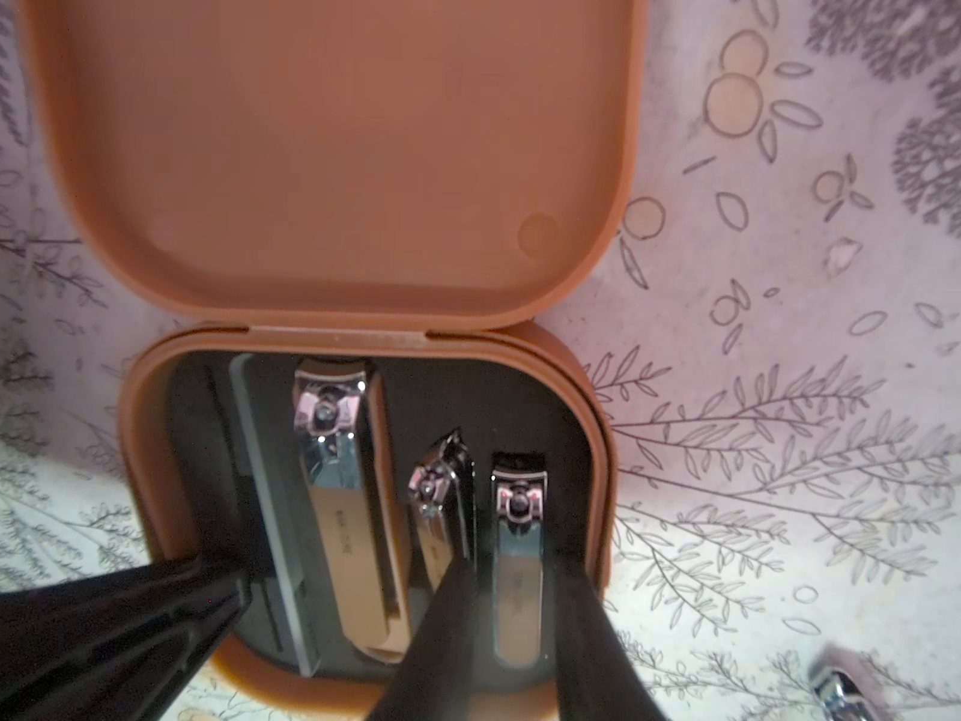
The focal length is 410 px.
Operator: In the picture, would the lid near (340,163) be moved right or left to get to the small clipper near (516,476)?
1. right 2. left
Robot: 1.
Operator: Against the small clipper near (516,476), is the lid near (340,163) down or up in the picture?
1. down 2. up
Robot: 2.
